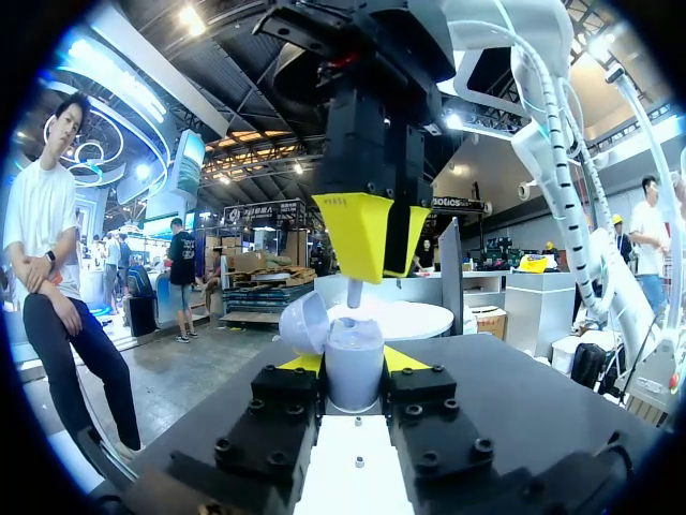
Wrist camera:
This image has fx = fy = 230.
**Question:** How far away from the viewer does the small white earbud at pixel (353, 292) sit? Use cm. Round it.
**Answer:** around 11 cm

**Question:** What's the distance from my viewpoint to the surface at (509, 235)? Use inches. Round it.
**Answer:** around 166 in

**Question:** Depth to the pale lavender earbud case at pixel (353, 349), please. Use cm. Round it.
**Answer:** around 8 cm

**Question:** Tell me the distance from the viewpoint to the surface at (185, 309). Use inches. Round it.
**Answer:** around 90 in

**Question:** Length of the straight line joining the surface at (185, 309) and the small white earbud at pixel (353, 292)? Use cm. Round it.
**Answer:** around 313 cm

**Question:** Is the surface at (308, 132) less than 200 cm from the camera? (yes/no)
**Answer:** no

